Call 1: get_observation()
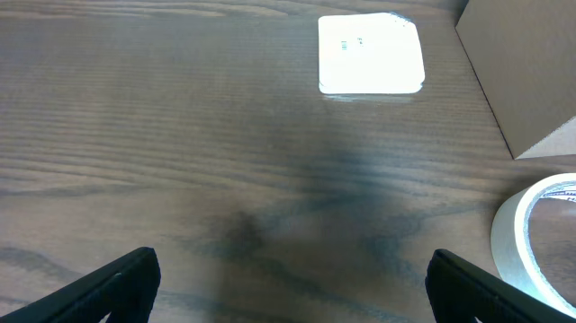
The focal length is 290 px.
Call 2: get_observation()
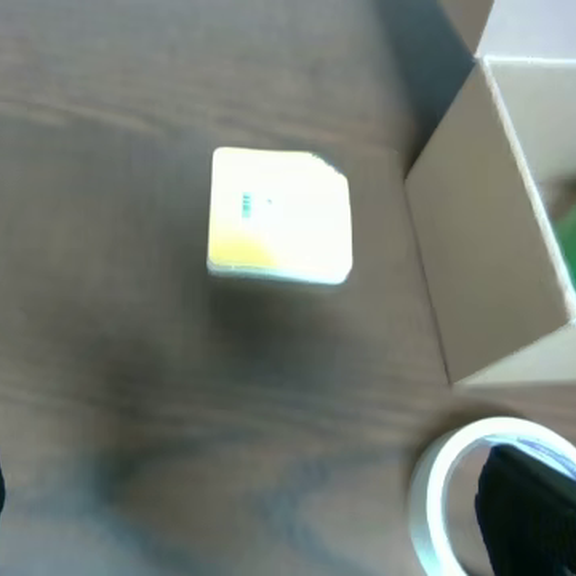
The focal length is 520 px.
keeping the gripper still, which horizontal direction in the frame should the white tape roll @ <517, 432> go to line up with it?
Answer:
left
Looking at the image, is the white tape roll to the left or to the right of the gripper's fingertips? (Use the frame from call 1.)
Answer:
right
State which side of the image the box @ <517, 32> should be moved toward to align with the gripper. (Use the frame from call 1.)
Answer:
left
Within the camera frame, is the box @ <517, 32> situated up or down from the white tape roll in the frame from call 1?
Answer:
up
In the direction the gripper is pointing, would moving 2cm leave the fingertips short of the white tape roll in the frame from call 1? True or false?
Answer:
true
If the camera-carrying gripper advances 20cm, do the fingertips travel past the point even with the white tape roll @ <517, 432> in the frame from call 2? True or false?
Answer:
true
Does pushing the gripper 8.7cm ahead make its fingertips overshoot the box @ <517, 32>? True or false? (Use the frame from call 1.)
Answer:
false
